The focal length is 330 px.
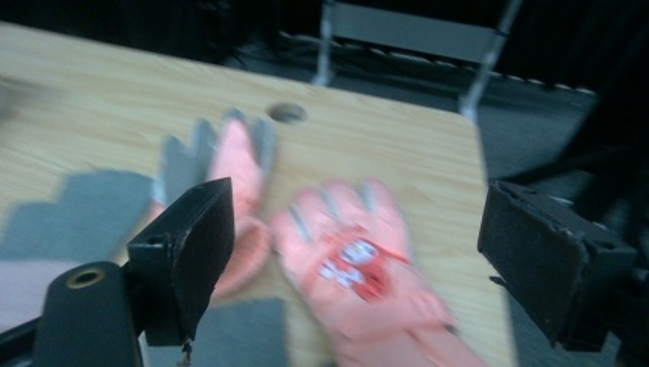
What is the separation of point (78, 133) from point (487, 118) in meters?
1.624

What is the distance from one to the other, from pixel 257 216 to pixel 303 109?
193 mm

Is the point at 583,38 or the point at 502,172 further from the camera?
the point at 583,38

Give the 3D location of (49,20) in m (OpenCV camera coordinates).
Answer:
(-0.923, -0.548, 1.114)

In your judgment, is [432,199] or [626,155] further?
[626,155]

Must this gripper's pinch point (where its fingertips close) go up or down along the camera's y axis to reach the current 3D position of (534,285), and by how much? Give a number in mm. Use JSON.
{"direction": "down", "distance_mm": 17}

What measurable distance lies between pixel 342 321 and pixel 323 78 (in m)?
1.612

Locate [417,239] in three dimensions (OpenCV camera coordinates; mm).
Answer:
(86, 52, 306)

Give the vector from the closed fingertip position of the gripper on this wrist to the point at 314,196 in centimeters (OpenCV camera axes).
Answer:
(-1.7, 0.5, 18.0)

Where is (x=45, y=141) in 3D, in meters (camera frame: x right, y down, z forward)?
(-0.304, -0.046, 0.360)

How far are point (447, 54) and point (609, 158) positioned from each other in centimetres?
77.2

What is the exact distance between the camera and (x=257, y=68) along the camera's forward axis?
1.780 m

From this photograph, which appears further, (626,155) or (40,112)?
(626,155)

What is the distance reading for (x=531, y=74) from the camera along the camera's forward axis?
1882mm

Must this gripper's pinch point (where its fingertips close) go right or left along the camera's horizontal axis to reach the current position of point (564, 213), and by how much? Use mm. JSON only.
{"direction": "right", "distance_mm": 46}

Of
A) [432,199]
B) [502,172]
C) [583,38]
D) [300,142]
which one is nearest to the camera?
[432,199]

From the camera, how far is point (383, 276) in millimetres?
220

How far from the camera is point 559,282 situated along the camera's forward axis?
0.227 feet

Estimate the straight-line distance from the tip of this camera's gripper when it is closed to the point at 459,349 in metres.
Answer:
0.133

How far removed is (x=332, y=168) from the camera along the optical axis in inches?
14.42

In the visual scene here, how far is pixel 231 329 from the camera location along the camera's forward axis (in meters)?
0.225

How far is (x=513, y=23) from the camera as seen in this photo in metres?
1.735

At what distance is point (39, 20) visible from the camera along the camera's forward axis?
1.099 m

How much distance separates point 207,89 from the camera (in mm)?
465

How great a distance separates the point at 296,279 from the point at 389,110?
11.89 inches

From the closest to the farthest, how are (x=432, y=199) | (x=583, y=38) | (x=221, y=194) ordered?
(x=221, y=194)
(x=432, y=199)
(x=583, y=38)

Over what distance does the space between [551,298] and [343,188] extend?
224 mm
